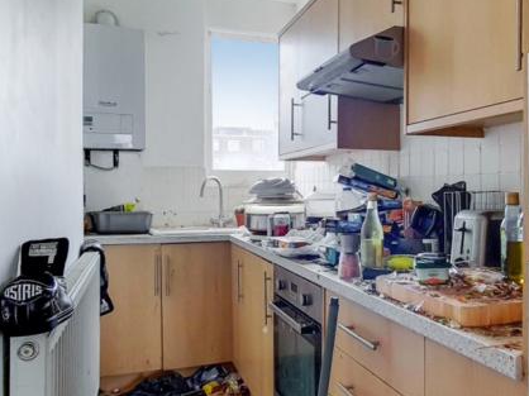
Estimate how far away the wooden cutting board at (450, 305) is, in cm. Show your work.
Edges: (378, 292), (522, 292)
Real size: about 30.4 cm
Size in pixels = 522 - 378 = 144 px
Focal length: about 490 px
Depth = focal length * real size / size in pixels = 490 * 30.4 / 144 = 103.4 cm
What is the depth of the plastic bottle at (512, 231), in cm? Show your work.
Edges: (512, 191), (512, 281)
Real size: about 25.6 cm
Size in pixels = 281 - 191 = 90 px
Depth = focal length * real size / size in pixels = 490 * 25.6 / 90 = 139.4 cm
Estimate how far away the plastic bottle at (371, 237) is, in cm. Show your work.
Edges: (371, 195), (371, 270)
Real size: about 24.8 cm
Size in pixels = 270 - 195 = 75 px
Depth = focal length * real size / size in pixels = 490 * 24.8 / 75 = 162.0 cm
